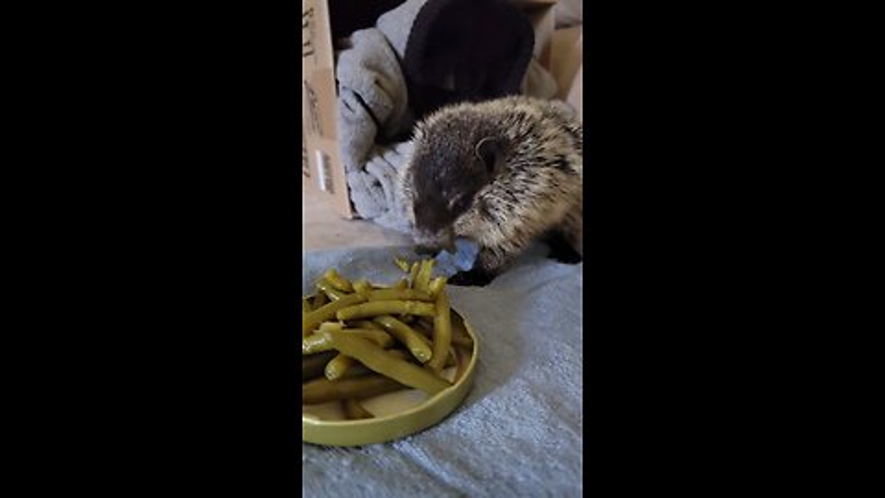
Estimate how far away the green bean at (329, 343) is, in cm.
29.1
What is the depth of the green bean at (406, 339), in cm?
31.5
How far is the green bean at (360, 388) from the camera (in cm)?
28.9
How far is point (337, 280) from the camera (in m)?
0.36
